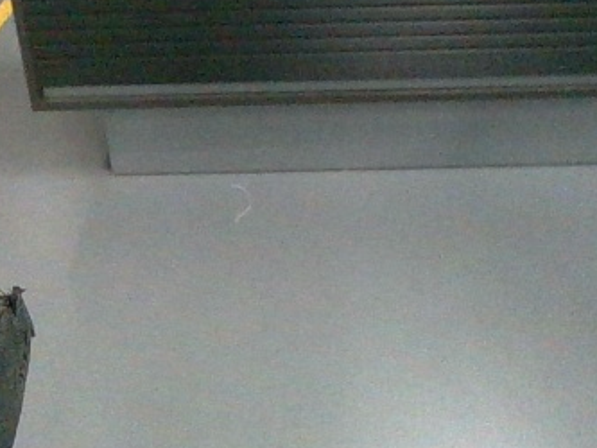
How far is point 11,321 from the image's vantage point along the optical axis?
0.093 meters

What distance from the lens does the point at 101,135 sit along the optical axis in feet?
4.358

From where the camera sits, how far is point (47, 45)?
0.983 metres

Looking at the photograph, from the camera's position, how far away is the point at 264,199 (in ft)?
3.779

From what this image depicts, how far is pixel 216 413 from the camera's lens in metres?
0.815

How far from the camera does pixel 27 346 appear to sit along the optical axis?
0.347ft

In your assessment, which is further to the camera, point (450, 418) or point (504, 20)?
point (504, 20)

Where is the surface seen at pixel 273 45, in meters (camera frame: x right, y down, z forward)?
(-0.036, -0.251, 0.994)

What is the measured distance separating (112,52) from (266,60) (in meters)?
0.218

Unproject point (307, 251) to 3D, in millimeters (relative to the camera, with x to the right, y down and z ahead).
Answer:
(11, 38, 1050)

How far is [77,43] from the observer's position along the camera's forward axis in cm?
98.3

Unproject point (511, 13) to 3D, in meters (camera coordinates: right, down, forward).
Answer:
(0.292, -0.292, 0.990)

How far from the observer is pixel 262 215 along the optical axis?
1.122 m

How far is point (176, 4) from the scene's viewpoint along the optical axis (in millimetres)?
954

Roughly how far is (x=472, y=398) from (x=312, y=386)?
0.178m

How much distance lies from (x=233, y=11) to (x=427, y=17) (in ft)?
0.873

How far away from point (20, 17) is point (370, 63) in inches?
19.47

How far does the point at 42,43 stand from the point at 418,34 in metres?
0.529

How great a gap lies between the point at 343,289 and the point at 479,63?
37.6cm
